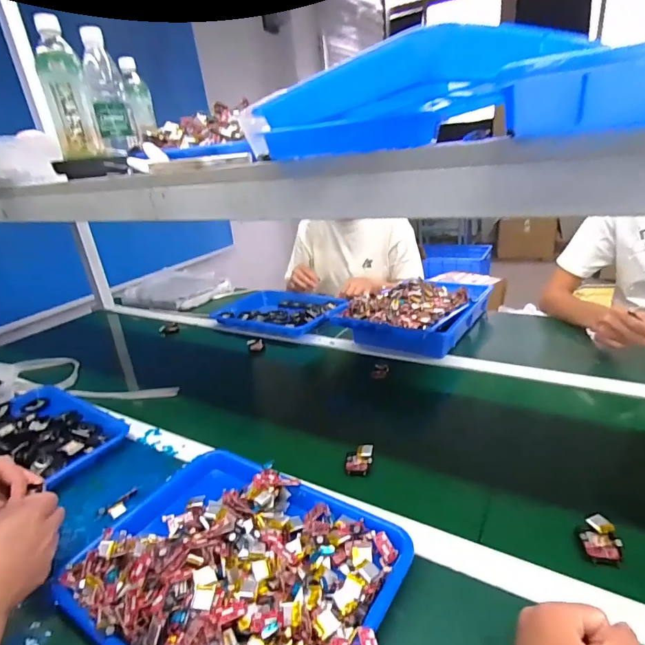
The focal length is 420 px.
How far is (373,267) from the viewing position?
1.25 meters

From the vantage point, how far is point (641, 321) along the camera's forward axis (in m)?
0.72

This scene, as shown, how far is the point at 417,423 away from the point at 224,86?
2102 mm

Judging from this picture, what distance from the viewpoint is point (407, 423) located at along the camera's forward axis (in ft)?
2.68

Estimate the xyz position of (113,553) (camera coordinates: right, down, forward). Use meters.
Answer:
(-0.231, 0.255, 0.452)

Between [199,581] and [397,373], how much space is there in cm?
53.9

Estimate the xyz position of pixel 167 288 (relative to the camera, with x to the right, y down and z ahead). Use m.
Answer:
(-0.514, -0.111, 1.388)

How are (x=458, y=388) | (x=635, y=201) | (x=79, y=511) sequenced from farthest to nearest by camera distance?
(x=458, y=388) → (x=79, y=511) → (x=635, y=201)

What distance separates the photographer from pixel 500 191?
1.068 feet

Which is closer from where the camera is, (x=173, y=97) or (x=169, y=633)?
(x=169, y=633)

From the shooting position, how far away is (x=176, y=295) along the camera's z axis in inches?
51.40

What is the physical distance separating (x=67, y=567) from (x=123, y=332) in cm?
105.6

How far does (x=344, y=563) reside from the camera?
436mm

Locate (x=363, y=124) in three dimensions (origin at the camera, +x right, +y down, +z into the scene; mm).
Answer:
(38, -184, 391)

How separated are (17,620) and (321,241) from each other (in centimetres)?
111.1

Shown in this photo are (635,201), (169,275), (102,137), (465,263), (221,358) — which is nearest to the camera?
(635,201)

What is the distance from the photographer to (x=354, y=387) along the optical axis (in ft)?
2.77

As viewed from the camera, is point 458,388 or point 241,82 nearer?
point 458,388

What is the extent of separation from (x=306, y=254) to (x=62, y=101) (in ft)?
2.66

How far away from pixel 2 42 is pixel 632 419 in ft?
6.07

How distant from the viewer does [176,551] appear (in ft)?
1.39

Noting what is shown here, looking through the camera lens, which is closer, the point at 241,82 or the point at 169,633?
the point at 169,633

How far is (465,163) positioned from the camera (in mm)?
328
